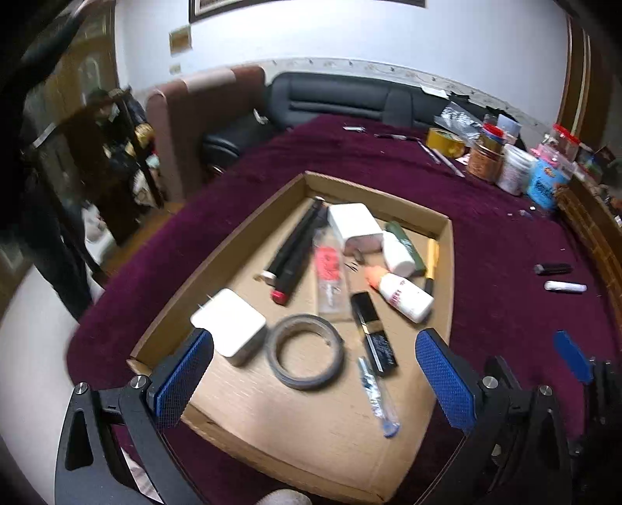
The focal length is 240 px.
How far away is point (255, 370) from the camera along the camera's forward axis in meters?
0.167

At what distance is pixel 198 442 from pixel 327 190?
0.306 meters

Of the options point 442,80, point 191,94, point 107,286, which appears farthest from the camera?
point 442,80

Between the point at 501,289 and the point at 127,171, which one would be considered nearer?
the point at 501,289

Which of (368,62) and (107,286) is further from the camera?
(368,62)

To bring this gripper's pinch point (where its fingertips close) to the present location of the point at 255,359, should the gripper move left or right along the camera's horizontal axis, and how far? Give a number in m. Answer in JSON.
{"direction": "left", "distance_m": 0.044}

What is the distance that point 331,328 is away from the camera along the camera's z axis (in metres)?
0.174

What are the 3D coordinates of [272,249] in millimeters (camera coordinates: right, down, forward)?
(-42, -13, 253)

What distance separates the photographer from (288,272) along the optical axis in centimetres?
21.5

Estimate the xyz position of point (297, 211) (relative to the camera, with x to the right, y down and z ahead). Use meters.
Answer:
(-0.018, -0.066, 0.301)

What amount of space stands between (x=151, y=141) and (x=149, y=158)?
0.438 ft

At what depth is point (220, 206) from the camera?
0.986 ft

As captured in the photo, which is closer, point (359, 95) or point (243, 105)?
point (359, 95)

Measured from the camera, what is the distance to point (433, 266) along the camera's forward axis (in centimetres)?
23.5

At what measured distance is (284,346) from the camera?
0.181 metres

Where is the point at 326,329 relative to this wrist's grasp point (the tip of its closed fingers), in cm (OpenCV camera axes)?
(1.1, 1.6, 4.3)

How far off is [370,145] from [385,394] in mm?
490

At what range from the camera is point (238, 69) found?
3.733 ft

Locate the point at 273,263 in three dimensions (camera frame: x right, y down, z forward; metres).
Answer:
(-0.036, 0.001, 0.221)

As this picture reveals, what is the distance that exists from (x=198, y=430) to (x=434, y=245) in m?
0.288

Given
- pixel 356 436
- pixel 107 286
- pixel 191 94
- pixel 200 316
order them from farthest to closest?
pixel 191 94, pixel 107 286, pixel 200 316, pixel 356 436

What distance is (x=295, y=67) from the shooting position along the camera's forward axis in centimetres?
129.1

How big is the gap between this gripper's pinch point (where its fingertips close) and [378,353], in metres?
0.066

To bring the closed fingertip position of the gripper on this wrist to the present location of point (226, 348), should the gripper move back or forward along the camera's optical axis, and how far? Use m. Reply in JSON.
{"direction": "forward", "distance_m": 0.024}

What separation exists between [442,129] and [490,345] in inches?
53.58

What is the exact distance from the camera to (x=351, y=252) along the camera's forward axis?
0.245 m

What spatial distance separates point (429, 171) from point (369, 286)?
33.2 centimetres
